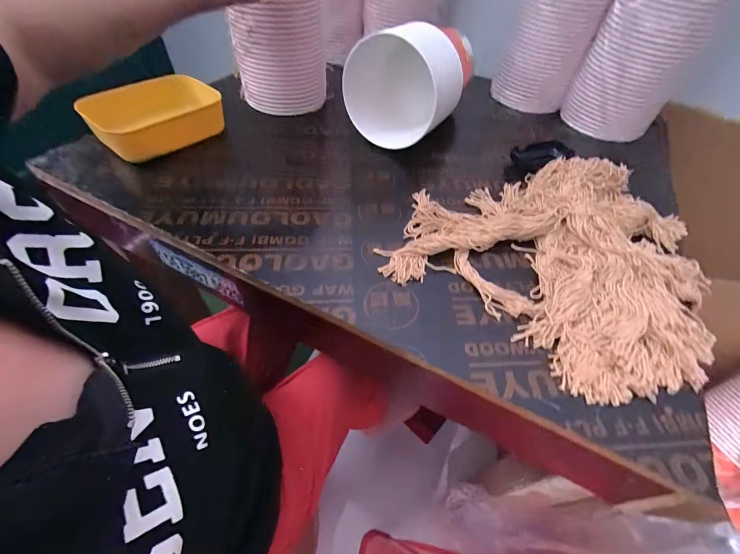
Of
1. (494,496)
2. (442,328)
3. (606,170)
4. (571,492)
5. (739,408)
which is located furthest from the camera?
(739,408)

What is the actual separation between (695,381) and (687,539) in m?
0.213

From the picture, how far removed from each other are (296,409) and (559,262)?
1.467 ft

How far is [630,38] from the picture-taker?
0.586 metres

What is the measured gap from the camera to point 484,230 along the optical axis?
44.3cm

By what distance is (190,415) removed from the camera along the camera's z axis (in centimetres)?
23.8

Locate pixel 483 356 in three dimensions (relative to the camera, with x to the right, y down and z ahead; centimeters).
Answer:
(11.8, 8.3, 34.3)

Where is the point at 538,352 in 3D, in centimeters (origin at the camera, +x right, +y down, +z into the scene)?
(17.9, 8.1, 35.0)

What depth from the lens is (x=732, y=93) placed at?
1.953 feet

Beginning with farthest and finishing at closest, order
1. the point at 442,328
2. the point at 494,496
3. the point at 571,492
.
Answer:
the point at 494,496
the point at 571,492
the point at 442,328

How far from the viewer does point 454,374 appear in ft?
1.090

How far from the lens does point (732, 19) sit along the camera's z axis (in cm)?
51.8

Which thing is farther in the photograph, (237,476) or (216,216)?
(216,216)

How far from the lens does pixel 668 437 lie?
299mm

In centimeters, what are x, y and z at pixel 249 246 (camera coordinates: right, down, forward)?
(-15.8, -4.0, 43.1)

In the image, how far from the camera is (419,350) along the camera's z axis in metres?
0.347

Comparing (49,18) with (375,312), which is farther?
(49,18)

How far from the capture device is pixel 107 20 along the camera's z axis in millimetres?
478

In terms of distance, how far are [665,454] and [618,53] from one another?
68.4 centimetres

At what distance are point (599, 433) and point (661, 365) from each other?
0.107 meters

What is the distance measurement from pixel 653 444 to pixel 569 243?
0.750ft

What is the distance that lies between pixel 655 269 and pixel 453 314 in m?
0.255

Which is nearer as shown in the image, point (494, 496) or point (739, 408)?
point (494, 496)
